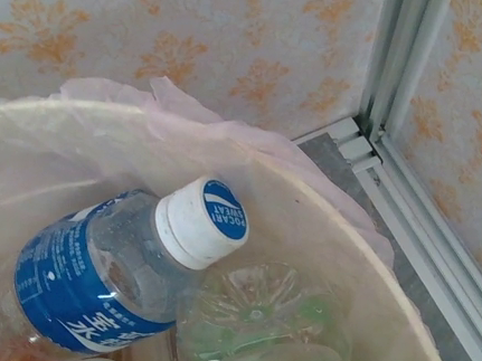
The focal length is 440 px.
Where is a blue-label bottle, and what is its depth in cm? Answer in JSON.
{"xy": [103, 269], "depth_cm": 15.5}
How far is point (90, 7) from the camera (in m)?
0.271
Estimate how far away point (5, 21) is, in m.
0.257
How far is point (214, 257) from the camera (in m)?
0.162
